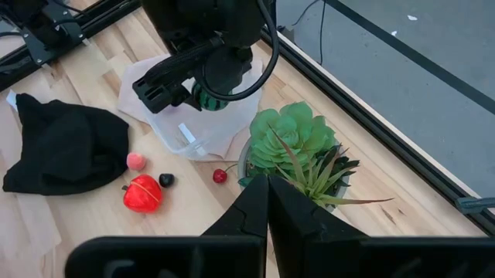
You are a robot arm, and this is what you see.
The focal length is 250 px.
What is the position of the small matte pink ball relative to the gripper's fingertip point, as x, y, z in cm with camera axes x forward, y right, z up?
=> (32.4, -20.0, -1.4)
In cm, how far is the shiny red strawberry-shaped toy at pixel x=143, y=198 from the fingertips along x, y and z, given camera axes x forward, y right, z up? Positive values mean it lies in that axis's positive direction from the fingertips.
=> (27.4, -16.8, -6.7)
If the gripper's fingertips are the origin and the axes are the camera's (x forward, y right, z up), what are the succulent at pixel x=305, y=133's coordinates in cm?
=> (16.9, 5.4, 2.7)
